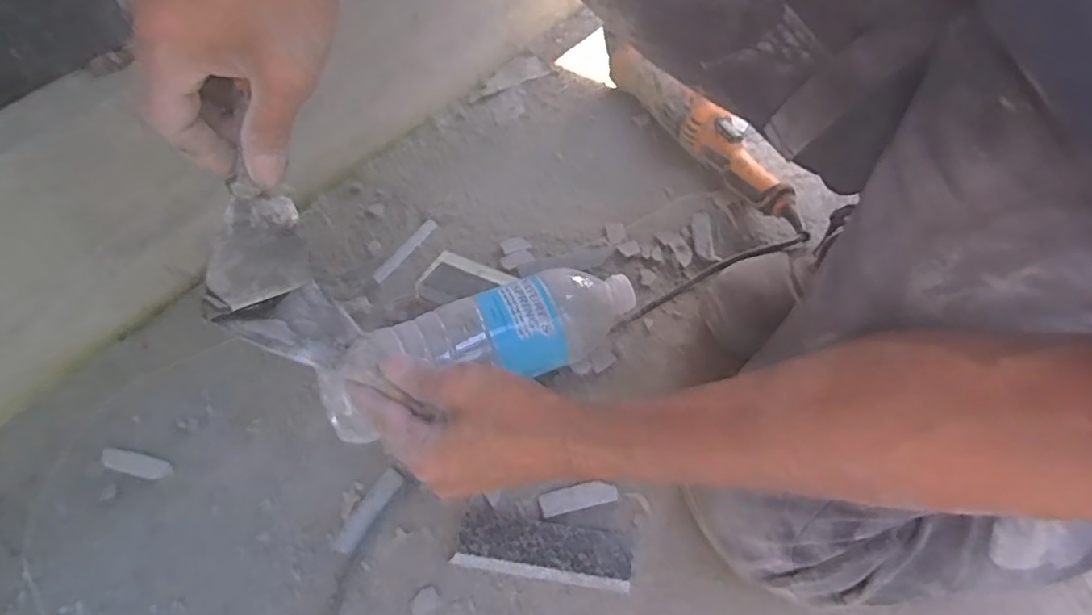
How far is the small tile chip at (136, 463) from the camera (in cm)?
48.0
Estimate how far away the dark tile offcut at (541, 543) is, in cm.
43.1
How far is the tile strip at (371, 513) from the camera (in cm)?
45.7
